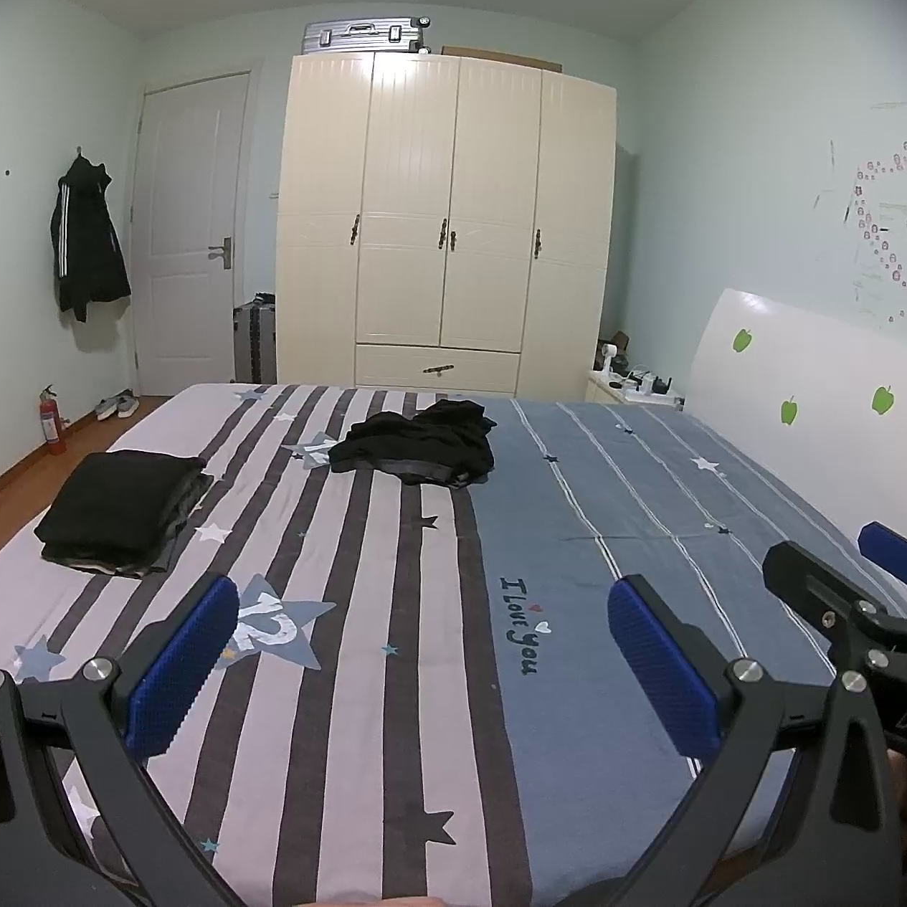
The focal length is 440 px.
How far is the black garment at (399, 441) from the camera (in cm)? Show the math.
Actual size ≈ 32.4 cm
Opposite edges: (344, 440), (488, 445)
Size in the image = √((488 − 344)² + (445 − 440)²) = 144 px
Distance from the camera = focal length × actual size / size in the image = 440 × 32.4 / 144 = 99.0 cm
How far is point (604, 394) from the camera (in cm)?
180.3
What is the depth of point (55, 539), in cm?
54.1
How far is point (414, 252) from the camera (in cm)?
179.2
